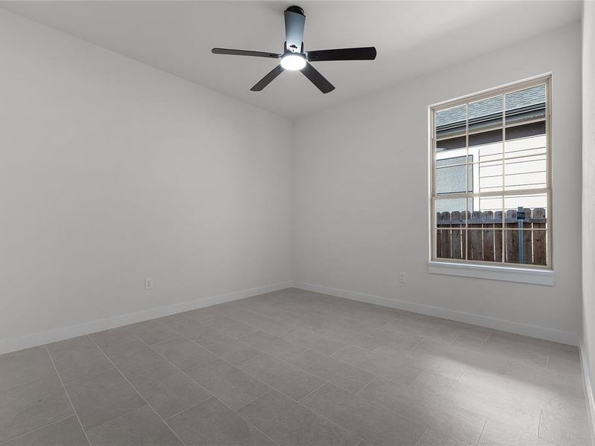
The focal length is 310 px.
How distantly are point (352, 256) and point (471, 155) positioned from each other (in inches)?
77.8

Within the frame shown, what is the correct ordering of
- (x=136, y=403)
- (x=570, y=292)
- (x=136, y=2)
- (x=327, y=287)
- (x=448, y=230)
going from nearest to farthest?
(x=136, y=403) → (x=136, y=2) → (x=570, y=292) → (x=448, y=230) → (x=327, y=287)

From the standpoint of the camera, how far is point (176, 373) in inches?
87.5

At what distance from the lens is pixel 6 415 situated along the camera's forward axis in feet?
5.56

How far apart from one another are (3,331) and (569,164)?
5.20 meters

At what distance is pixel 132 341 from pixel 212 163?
2.39 meters

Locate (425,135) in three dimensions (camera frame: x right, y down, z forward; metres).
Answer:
(1.55, -1.06, 3.82)

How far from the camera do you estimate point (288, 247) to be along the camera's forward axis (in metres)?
5.33

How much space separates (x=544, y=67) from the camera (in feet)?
10.0

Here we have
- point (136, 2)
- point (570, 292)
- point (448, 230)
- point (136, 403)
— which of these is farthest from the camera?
point (448, 230)

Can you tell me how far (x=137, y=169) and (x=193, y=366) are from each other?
224 centimetres

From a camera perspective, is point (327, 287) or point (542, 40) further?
point (327, 287)

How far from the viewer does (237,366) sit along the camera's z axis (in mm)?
2365

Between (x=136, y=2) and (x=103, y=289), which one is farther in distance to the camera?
(x=103, y=289)

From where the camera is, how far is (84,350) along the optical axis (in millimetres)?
2578

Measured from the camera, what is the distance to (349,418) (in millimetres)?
1760

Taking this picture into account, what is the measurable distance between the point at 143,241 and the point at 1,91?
5.93 ft

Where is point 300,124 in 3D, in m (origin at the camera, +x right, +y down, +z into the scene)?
(0.04, -1.68, 5.26)

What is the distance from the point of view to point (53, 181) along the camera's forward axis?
2779 mm

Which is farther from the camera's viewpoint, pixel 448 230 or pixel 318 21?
pixel 448 230

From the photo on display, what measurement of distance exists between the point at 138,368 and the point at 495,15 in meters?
4.14

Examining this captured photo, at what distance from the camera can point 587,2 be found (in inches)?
80.3

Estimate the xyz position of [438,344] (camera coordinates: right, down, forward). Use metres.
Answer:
(1.27, 1.10, 2.86)
